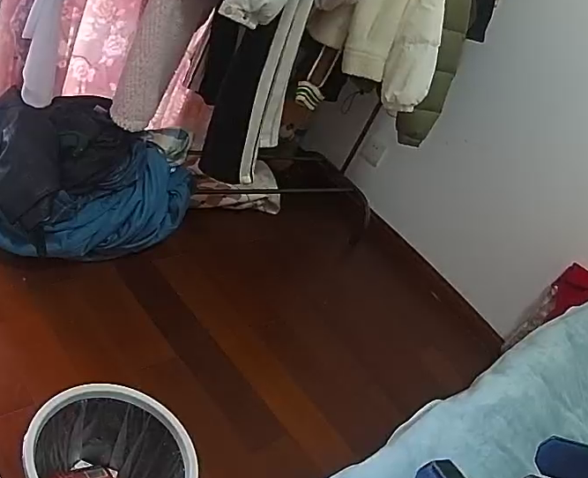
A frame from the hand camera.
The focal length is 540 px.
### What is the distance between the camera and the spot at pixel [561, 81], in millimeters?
1635

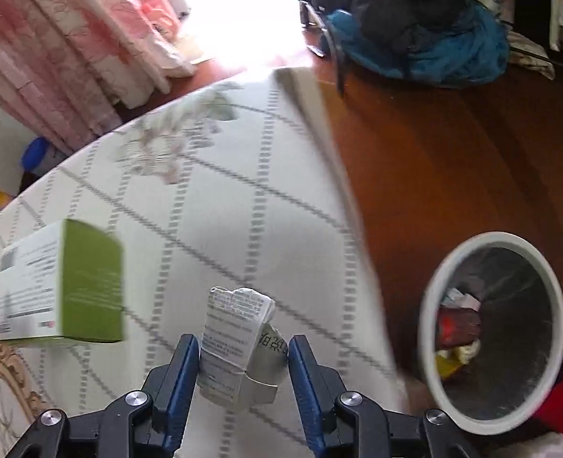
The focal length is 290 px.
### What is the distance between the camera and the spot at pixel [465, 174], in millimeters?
647

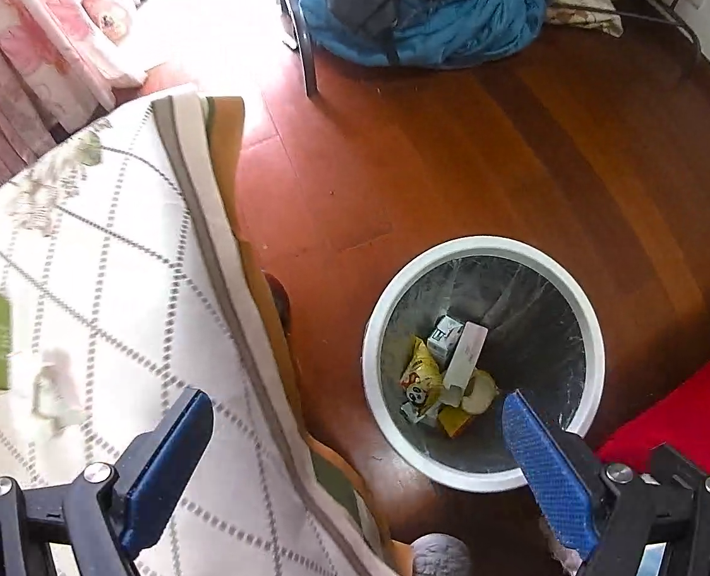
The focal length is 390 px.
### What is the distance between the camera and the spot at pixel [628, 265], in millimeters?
669

